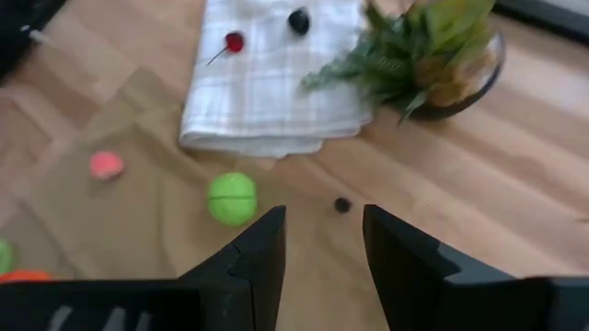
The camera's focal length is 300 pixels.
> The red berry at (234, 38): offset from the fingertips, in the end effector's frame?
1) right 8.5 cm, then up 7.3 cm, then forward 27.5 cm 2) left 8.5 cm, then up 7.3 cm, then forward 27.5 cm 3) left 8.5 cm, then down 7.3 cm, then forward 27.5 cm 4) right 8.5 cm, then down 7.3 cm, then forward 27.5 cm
2
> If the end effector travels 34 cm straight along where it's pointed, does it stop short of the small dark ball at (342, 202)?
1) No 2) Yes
1
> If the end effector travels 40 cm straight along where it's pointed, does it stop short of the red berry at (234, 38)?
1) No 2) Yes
1
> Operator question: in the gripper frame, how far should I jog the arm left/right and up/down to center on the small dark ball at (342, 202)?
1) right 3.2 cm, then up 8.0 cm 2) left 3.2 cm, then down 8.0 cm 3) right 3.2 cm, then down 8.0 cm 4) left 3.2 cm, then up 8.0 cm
3
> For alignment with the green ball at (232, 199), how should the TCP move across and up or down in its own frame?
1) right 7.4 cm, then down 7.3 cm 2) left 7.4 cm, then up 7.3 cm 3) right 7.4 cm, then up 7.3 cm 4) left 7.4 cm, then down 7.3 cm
4
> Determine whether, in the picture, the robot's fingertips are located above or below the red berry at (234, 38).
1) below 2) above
1
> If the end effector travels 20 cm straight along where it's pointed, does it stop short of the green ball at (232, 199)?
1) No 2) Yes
1
